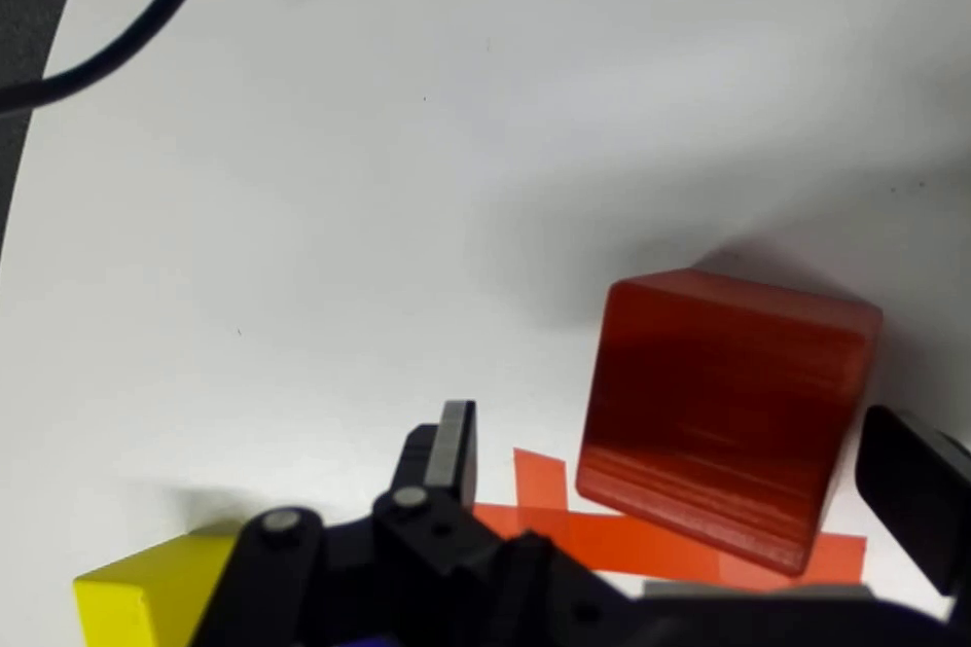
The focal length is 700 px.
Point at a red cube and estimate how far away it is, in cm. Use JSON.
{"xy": [728, 403], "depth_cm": 14.1}
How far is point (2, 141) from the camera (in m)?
1.773
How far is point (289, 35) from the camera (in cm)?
24.9
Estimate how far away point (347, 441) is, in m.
0.261
